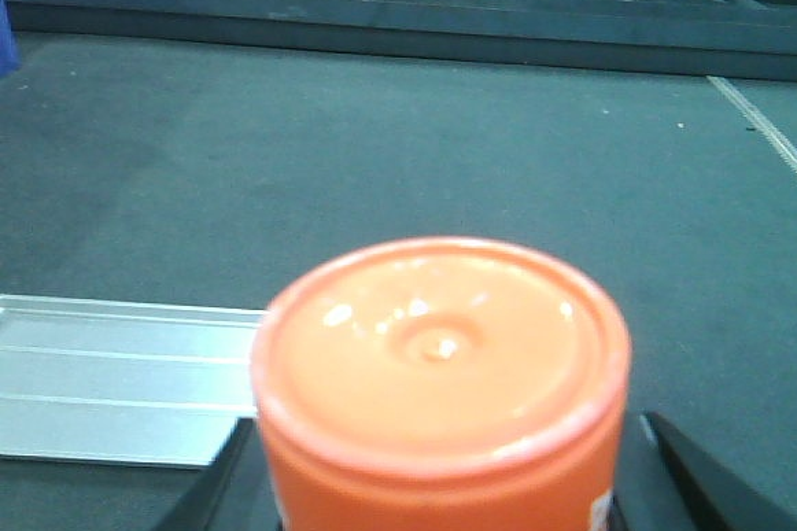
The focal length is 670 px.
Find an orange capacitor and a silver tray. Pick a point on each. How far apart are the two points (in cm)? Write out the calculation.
Orange capacitor: at (442, 423), depth ≈ 7.2 cm
Silver tray: at (125, 382), depth ≈ 44.1 cm
Offset across the image ≈ 21.2 cm
Depth offset = 44.1 - 7.2 = 36.9 cm
Straight-line distance = √(offset across the image² + depth offset²) = √(21.2² + 36.9²) = 42.6 cm
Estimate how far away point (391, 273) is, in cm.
9.2
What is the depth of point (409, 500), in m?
0.069
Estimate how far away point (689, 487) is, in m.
0.084
